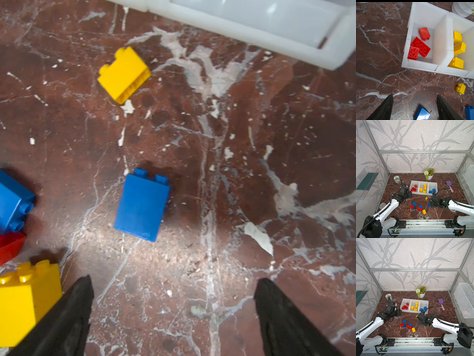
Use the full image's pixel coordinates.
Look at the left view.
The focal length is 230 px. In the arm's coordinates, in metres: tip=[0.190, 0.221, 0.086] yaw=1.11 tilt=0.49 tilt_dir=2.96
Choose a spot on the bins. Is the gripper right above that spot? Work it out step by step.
Bins: pixel (251, 5)
Where the gripper would land: (183, 227)
Offset right in the image ≈ 0.041 m
Offset up in the image ≈ 0.129 m
Image right, in the arm's axes = (cos(yaw), sin(yaw)) = (cos(1.11), sin(1.11)) = (0.445, 0.896)
Image up, in the arm's axes = (-sin(yaw), cos(yaw)) = (-0.896, 0.445)
Move = offset right * image right + offset up * image up = 0.041 * (0.445, 0.896) + 0.129 * (-0.896, 0.445) = (-0.097, 0.094) m
Target = tip + move = (0.190, 0.221) + (-0.097, 0.094) = (0.093, 0.315) m
Distance to move = sqrt((-0.097)^2 + 0.094^2) = 0.135 m
Lined up (within 0.02 m)? 0.135 >= 0.02, so no
